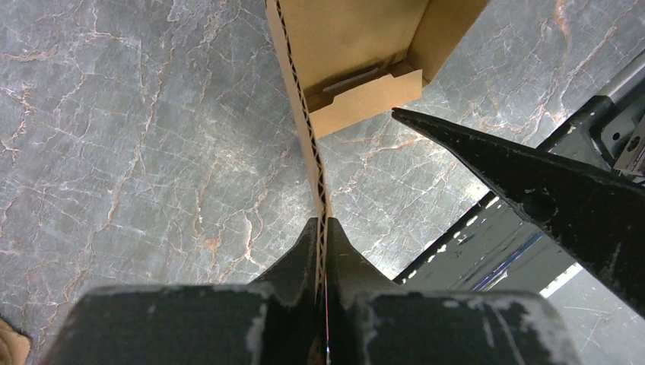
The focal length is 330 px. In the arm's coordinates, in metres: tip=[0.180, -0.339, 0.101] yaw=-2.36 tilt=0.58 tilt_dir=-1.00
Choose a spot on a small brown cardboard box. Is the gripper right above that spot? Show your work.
Small brown cardboard box: at (368, 49)
Going straight down, the gripper lands at: (306, 170)
Offset right in the image ≈ 0.034 m
Offset up in the image ≈ 0.078 m
Image right, in the arm's axes = (cos(yaw), sin(yaw)) = (cos(-2.36), sin(-2.36)) = (-0.710, -0.704)
Image up, in the arm's axes = (-sin(yaw), cos(yaw)) = (0.704, -0.710)
Move = offset right × image right + offset up × image up = 0.034 × (-0.710, -0.704) + 0.078 × (0.704, -0.710) = (0.031, -0.079) m
New position = tip + move = (0.180, -0.339) + (0.031, -0.079) = (0.211, -0.418) m
Length of the move = √(0.031² + (-0.079)²) = 0.085 m
Lined up (within 0.02 m)? 0.085 ≥ 0.02, so no
